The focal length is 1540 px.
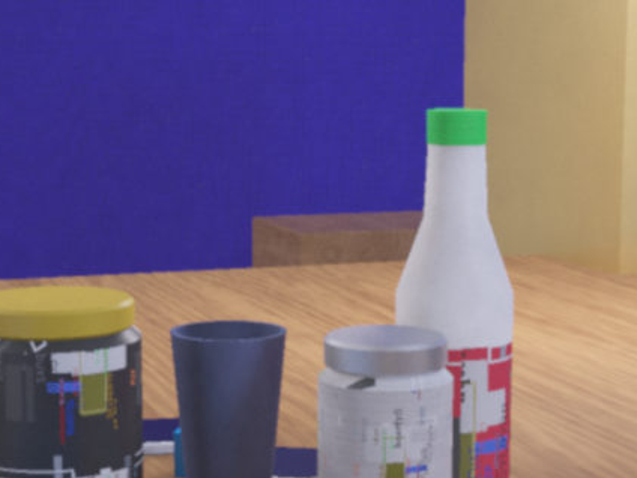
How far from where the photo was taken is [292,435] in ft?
3.438

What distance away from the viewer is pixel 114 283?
172.0cm

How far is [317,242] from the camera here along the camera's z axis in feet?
9.697

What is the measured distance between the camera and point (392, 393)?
2.300 ft

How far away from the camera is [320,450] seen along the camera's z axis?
28.66 inches

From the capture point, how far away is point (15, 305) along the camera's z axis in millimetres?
759

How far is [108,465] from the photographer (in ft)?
2.499

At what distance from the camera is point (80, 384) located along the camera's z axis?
0.748 meters
